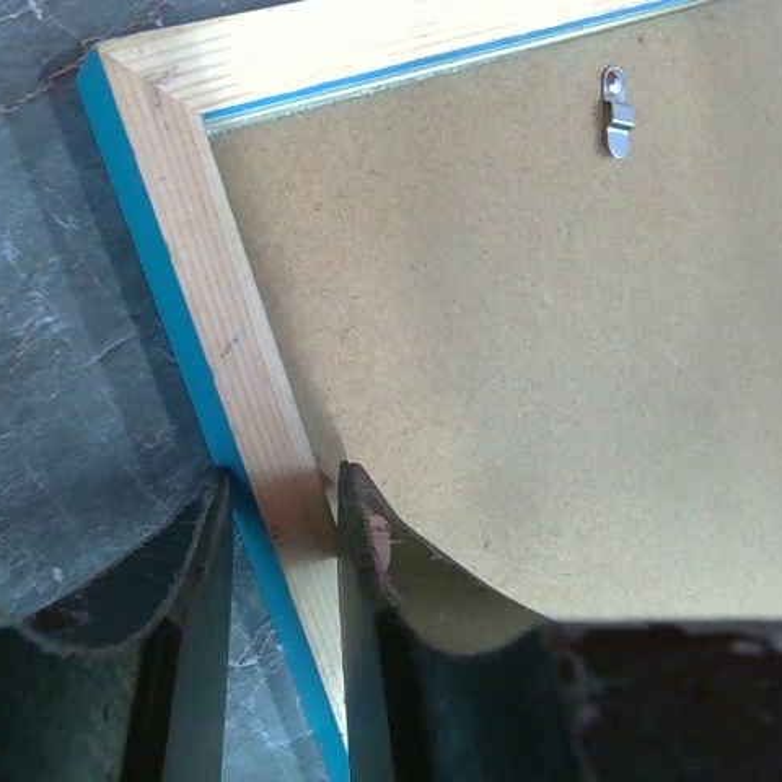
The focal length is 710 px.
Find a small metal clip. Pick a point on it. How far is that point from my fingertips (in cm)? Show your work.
Where the fingertips would meet: pixel (285, 481), depth ≈ 14.9 cm
Small metal clip: pixel (621, 114), depth ≈ 18.0 cm
Forward = object depth − fingertip depth = 18.0 − 14.9 = 3.1 cm
Right of the fingertips ≈ 8.6 cm
Down from the fingertips ≈ -9.0 cm
Total distance = √(forward² + right² + down²) = √(3.1² + 8.6² + (-9.0)²) = 12.8 cm
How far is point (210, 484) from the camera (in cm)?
12.7
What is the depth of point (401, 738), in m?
0.064
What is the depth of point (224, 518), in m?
0.116
